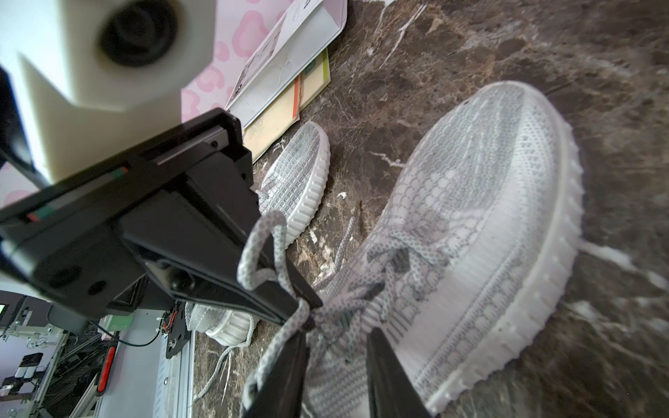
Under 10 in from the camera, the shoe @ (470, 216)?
yes

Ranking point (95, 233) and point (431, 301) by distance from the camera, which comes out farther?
point (431, 301)

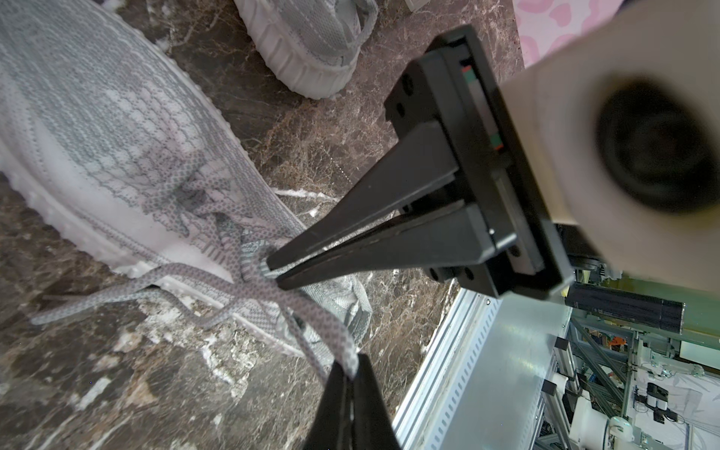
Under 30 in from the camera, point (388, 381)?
yes

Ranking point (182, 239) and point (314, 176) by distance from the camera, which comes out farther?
point (314, 176)

